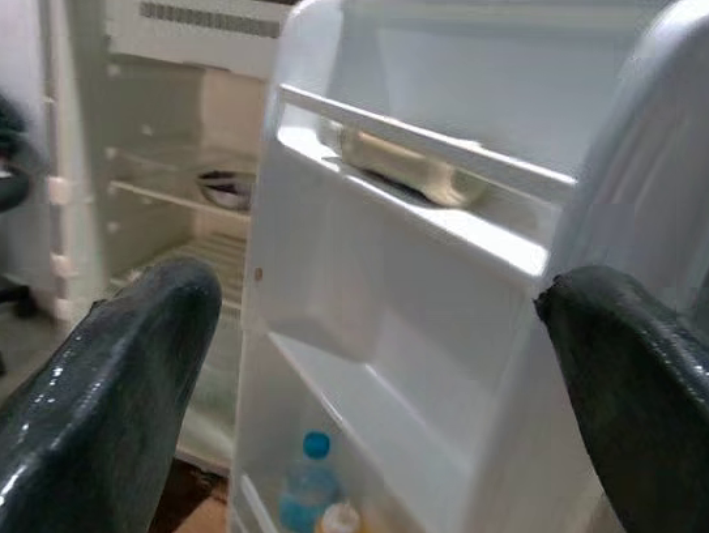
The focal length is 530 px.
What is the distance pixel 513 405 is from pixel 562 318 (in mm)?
156

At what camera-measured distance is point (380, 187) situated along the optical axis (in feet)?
1.175

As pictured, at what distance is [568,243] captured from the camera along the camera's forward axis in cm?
21.2

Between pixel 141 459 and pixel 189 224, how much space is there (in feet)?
3.452

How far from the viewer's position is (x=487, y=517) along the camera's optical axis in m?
0.270

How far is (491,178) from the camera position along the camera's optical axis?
25.8 centimetres

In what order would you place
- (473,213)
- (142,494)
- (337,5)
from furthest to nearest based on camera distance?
1. (337,5)
2. (473,213)
3. (142,494)

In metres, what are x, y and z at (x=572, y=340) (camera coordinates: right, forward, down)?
(0.038, 0.095, 0.013)

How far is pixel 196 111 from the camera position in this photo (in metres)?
1.007

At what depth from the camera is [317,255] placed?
1.771 feet

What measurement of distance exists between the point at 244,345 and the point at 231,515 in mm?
242

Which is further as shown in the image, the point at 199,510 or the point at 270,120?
the point at 199,510

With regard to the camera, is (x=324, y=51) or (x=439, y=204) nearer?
(x=439, y=204)

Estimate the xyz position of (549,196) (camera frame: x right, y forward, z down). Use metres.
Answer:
(0.085, 0.234, -0.031)

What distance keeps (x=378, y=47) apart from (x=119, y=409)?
0.404 m

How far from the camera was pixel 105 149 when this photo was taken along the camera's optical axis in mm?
831

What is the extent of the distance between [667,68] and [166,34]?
686 mm

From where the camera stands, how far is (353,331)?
19.85 inches

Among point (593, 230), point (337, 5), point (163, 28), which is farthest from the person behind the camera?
point (163, 28)

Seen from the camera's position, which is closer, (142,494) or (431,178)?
(142,494)

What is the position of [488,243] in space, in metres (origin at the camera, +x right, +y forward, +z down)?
(0.070, 0.280, -0.012)

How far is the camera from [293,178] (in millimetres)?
503

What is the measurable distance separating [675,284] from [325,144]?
298 mm
